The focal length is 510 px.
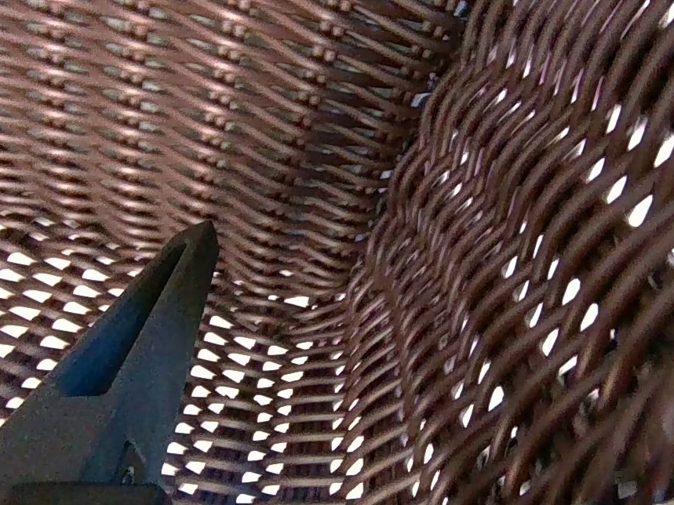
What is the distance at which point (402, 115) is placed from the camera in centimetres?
18.3

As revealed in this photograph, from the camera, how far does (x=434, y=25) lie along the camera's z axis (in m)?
0.166

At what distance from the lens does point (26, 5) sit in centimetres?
17.4

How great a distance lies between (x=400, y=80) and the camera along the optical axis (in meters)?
0.176
